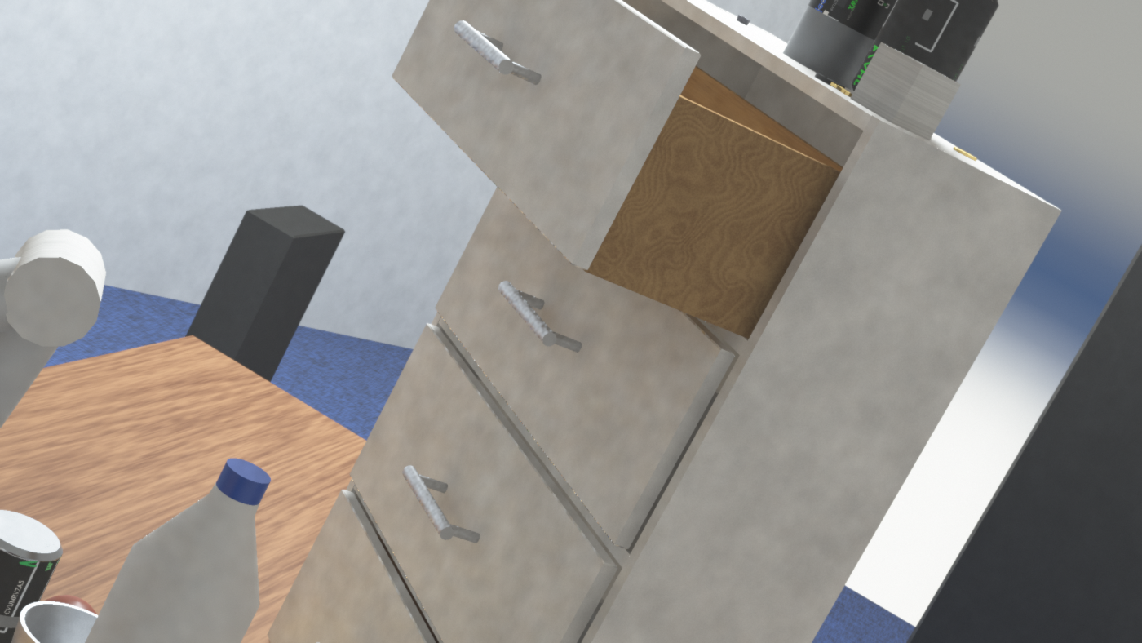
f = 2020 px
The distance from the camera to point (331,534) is 1.7 m.
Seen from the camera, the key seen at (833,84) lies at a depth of 1.4 m.
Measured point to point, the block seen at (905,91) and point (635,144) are 0.2 m apart.
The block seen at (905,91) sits 1.3 m from the camera.
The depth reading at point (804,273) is 1.3 m.
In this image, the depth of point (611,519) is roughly 1.4 m.
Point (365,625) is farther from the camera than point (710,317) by 0.3 m.
